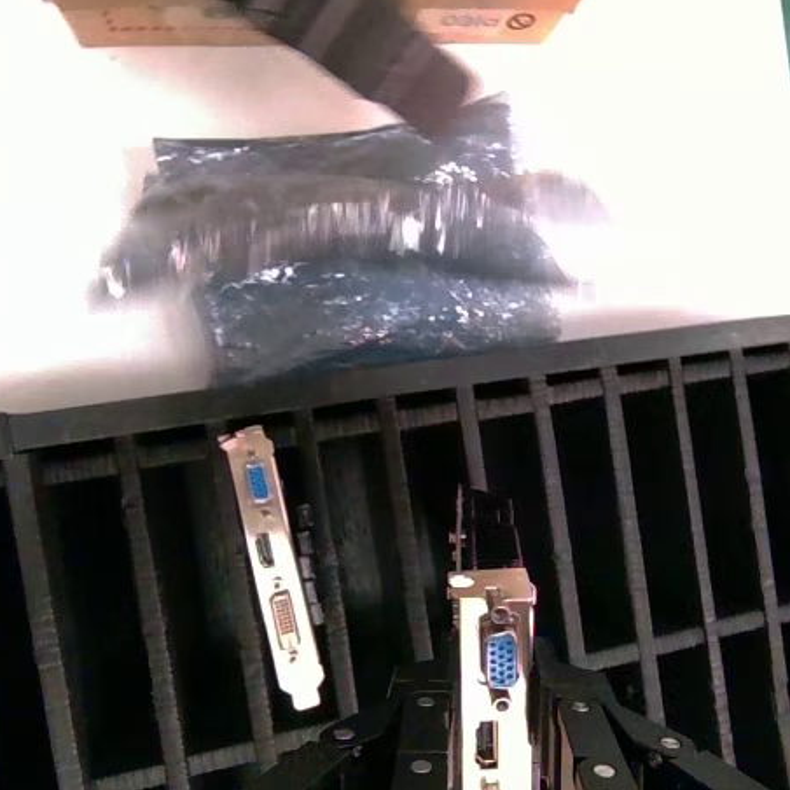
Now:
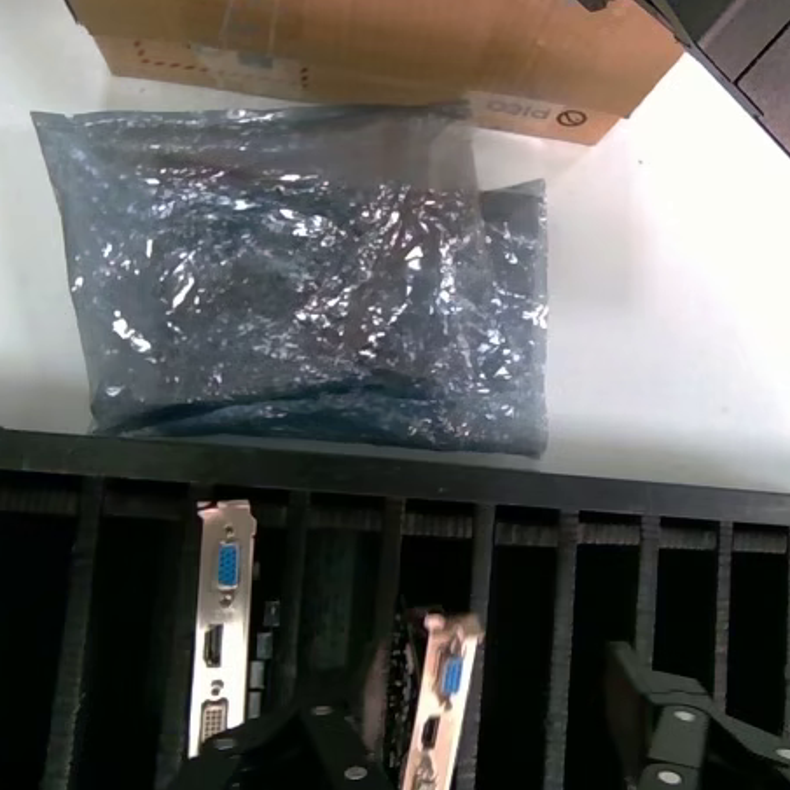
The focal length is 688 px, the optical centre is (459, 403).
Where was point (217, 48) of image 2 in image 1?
[183, 6]
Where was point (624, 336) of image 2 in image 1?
[601, 221]
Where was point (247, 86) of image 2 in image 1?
[212, 38]
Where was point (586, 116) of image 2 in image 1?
[534, 16]
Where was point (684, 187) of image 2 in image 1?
[635, 70]
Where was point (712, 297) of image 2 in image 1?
[675, 171]
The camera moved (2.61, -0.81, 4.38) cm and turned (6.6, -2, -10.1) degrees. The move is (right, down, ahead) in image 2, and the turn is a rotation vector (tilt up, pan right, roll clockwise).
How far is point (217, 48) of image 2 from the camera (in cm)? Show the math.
In image 1: (183, 6)
Lens distortion: small
Corrected for the turn = (183, 6) rotated by (-6.6, 2, 10.1) degrees = (287, 73)
Parallax in x = 287 − 217 = 70 px
Pixels from centre = 287 − 459 = -172 px
Depth = (focal length × move right − pixels from centre × move ahead) ÷ parallax = (688 × 2.61 − (-172) × 4.38) ÷ 70 = (1795.68 − (-753.36)) ÷ 70 = 2549.04 ÷ 70 = 36.4 cm
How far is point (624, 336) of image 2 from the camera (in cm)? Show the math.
In image 1: (601, 221)
Lens distortion: small
Corrected for the turn = (601, 221) rotated by (-6.6, 2, 10.1) degrees = (645, 331)
Parallax in x = 645 − 624 = 21 px
Pixels from centre = 645 − 459 = 186 px
Depth = (focal length × move right − pixels from centre × move ahead) ÷ parallax = (688 × 2.61 − 186 × 4.38) ÷ 21 = (1795.68 − 814.68) ÷ 21 = 981 ÷ 21 = 46.7 cm
